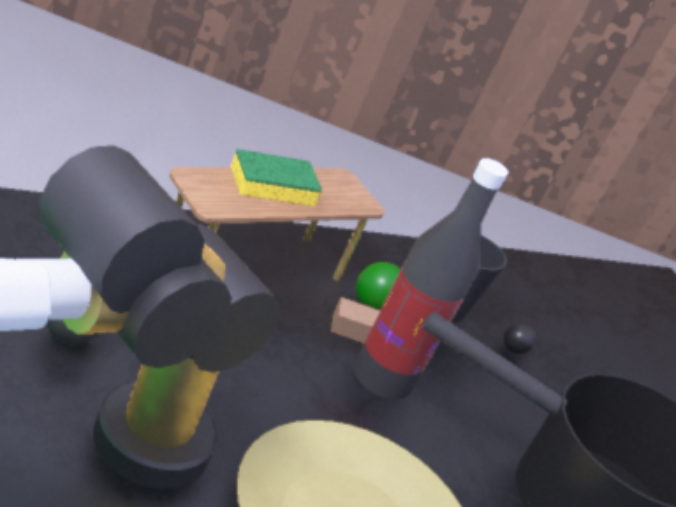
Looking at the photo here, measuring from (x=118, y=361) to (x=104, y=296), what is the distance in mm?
370

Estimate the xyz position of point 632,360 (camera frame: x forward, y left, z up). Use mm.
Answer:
(1537, -404, -148)

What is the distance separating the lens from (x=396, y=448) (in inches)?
45.75

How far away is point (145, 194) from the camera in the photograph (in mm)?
798

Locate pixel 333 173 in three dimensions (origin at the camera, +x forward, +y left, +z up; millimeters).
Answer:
(1421, 7, 104)

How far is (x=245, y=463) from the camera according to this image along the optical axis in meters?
1.057

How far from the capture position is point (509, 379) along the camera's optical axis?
1176mm

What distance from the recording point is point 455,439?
1.250m

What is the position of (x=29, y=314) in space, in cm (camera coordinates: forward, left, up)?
(72.1, 21.1, -4.1)

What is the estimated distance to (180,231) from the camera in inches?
31.40

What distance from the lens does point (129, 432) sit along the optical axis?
1.016m

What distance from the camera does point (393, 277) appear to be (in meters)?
1.362

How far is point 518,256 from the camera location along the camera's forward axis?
1.663 meters
